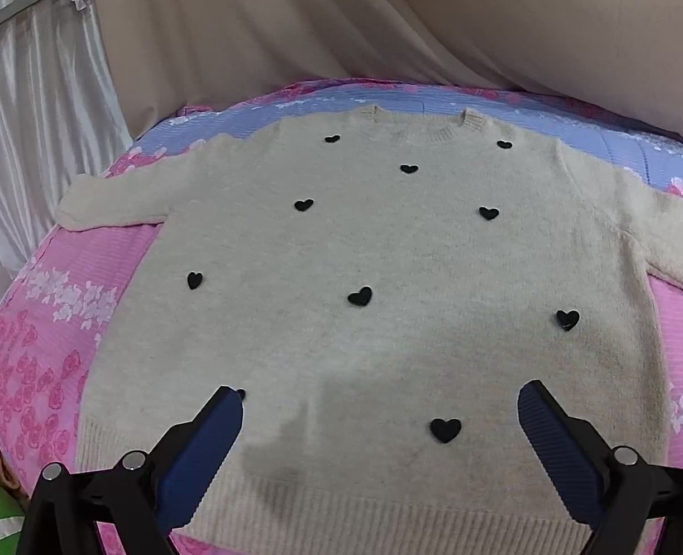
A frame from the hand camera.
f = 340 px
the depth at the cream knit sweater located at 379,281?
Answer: 278 mm from the camera.
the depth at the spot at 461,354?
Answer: 227 mm from the camera.
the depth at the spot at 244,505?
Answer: 183 mm from the camera.
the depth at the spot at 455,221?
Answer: 306 mm from the camera.
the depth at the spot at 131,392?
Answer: 246 mm from the camera.
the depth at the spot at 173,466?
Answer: 67 mm from the camera.
